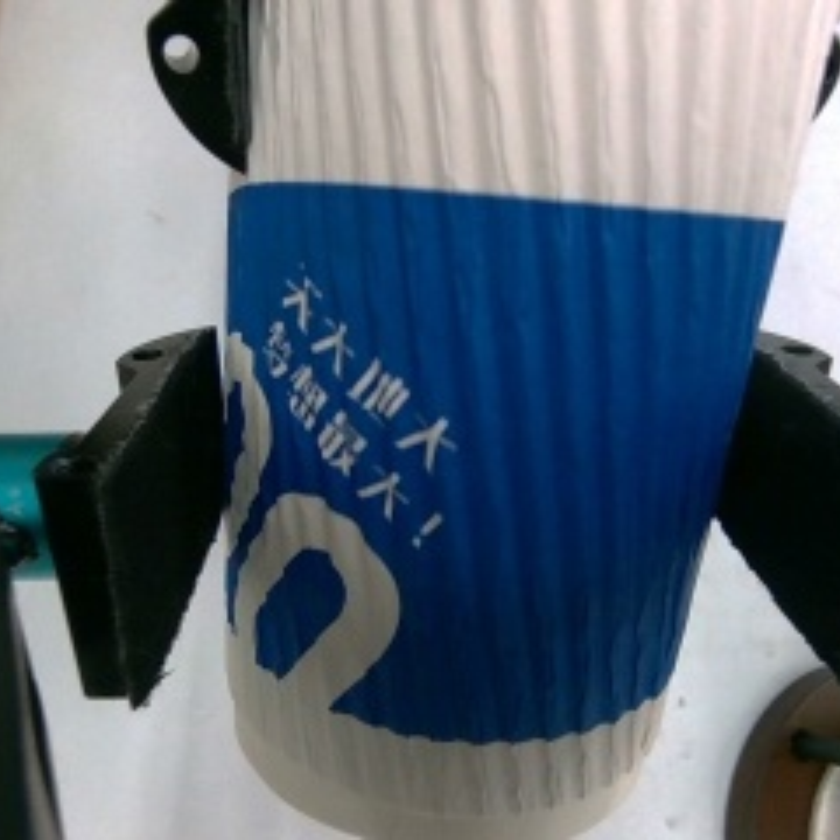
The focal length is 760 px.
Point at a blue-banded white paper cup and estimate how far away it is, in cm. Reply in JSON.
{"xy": [512, 197], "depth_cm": 6.4}
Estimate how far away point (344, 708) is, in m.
0.101
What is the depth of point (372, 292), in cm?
7.0
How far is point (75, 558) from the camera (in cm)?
7.3
